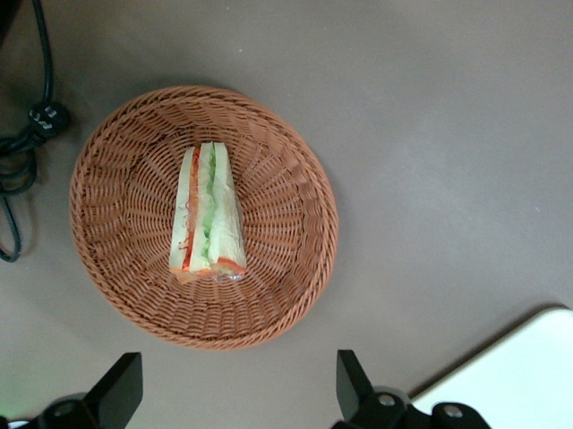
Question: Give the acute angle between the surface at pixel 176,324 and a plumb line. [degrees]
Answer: around 30 deg

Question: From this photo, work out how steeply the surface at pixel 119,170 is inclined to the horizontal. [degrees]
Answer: around 60 deg

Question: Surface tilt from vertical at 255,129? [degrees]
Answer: around 28 deg

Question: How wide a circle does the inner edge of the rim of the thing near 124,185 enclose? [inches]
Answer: around 10.6 inches

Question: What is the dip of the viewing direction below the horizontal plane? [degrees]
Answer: around 74 deg

